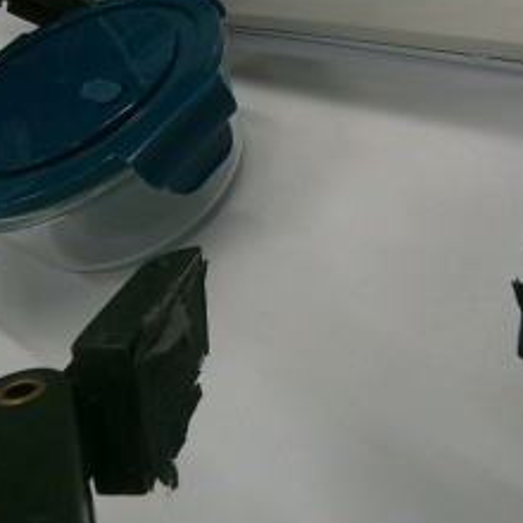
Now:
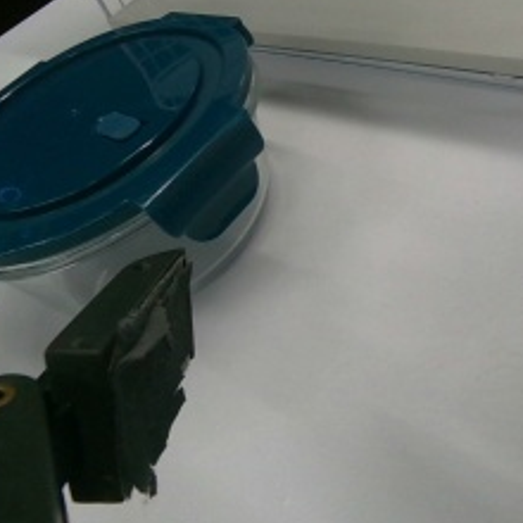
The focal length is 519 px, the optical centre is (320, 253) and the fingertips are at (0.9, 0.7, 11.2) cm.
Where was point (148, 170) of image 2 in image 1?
[130, 130]
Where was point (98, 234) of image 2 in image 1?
[86, 187]
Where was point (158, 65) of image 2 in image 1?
[136, 35]
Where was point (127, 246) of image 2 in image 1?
[113, 198]
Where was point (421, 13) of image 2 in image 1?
out of view
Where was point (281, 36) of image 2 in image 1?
[259, 17]
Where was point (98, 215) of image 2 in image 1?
[85, 170]
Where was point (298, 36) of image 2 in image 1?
[275, 18]
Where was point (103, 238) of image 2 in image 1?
[91, 191]
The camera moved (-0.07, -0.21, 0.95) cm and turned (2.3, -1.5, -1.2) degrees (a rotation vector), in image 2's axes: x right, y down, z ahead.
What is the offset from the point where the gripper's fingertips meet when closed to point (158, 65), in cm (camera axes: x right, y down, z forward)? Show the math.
Same point in image 1: (136, 35)
Lens distortion: small
Corrected for the turn = (136, 35) rotated by (-2.3, 1.5, 1.2) degrees = (158, 57)
Disparity in y = 57 - 65 = -8 px, too small to triangulate
Estimated depth ≈ 21.8 cm
Right of the camera = (x - centre x) * depth / focal length = (158 - 320) * 21.8 / 519 = -6.8 cm
Down from the camera = (y - centre y) * depth / focal length = (65 - 253) * 21.8 / 519 = -7.9 cm
From the fingertips = (right, down, depth) - fingertips = (-6.8, -7.9, 21.8) - (0.9, 0.7, 11.2) = (-7.7, -8.6, 10.6) cm
Would the fingertips close on that exact spot? no
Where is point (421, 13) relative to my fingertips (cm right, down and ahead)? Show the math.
Same point in image 1: out of view, so can't triangulate
Estimated depth ≈ 28.9 cm
Right of the camera ≈ 5.7 cm
Down from the camera ≈ -13.5 cm
From the fingertips = (right, down, depth) - fingertips = (5.7, -13.5, 28.9) - (0.9, 0.7, 11.2) = (4.8, -14.2, 17.7) cm
Would the fingertips close on that exact spot? no
